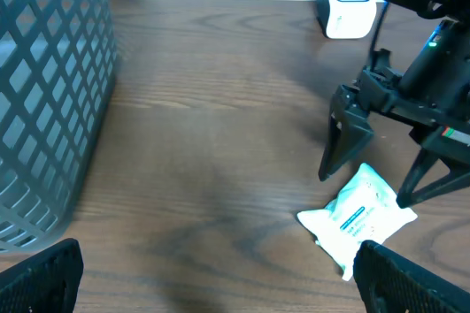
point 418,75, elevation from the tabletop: 0.197m
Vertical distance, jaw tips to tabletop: 0.233m
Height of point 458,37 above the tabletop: 0.225m
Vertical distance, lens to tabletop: 0.330m
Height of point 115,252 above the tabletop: 0.000m
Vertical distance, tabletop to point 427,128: 0.171m
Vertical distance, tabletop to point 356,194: 0.032m
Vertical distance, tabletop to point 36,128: 0.144m
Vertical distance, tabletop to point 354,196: 0.031m
